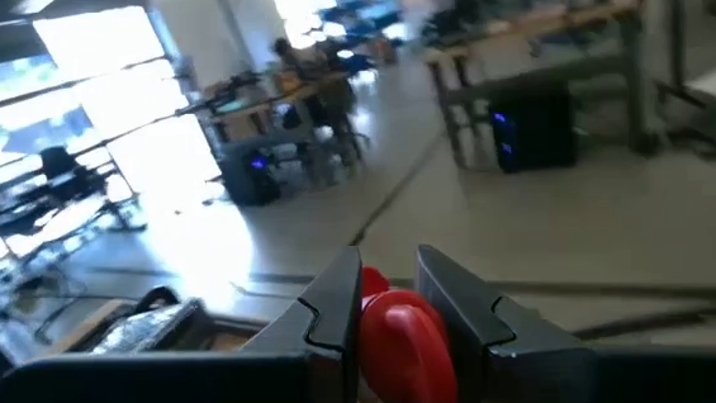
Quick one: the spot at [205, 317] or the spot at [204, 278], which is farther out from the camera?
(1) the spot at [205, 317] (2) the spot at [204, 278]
(2) the spot at [204, 278]
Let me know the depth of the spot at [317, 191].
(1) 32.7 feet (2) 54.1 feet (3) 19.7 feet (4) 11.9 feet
(4) 11.9 feet
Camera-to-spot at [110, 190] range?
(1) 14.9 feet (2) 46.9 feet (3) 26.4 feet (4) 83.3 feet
(1) 14.9 feet
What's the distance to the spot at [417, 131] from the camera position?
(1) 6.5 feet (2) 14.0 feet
(2) 14.0 feet
